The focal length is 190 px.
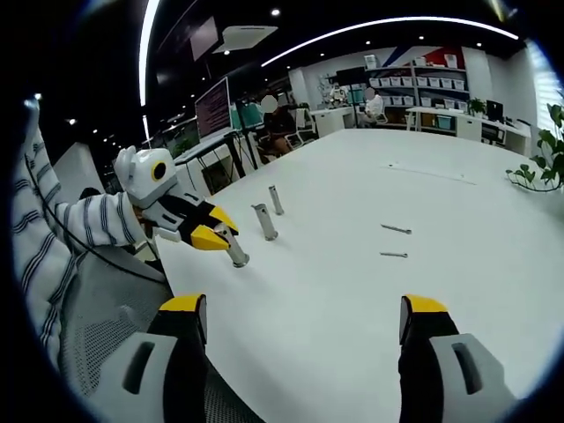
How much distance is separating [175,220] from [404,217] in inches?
13.78

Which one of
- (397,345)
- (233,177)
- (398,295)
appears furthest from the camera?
(233,177)

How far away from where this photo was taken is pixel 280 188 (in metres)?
0.508

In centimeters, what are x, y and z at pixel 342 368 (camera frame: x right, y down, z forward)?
(4.6, 14.5, 12.9)

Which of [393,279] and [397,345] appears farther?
[393,279]

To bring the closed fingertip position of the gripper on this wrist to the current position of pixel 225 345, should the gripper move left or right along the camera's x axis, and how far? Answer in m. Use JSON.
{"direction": "left", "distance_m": 0.086}

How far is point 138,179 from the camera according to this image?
0.549 feet

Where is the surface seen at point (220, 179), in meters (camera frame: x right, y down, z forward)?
(-0.919, -0.462, 2.189)

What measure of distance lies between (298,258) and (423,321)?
0.711 ft

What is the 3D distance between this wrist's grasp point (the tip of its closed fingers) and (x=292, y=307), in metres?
0.094

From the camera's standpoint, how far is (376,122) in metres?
3.483

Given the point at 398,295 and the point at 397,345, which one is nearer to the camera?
the point at 397,345

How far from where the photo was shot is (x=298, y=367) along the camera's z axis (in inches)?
5.56

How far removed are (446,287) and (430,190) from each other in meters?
0.247

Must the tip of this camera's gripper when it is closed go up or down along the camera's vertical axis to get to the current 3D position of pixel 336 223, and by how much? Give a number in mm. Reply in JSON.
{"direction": "up", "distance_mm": 49}

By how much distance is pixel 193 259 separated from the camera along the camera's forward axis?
0.332 m

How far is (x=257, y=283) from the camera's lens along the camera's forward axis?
25.0 centimetres

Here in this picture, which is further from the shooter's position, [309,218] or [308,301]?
[309,218]

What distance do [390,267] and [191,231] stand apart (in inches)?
10.00

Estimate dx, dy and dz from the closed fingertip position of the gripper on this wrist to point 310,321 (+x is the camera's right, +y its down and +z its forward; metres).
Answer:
(0.014, 0.055, 0.060)

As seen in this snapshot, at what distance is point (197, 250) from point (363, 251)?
12.59 inches

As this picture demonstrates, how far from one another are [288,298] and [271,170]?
1.714 feet

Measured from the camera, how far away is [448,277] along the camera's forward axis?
0.549ft

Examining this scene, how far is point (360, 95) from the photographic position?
3051 millimetres

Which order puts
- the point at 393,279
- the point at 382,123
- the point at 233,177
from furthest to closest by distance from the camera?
1. the point at 382,123
2. the point at 233,177
3. the point at 393,279

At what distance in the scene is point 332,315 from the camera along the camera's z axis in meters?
0.185

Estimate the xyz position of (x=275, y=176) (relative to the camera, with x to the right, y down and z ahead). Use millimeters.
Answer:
(-61, -128, 597)
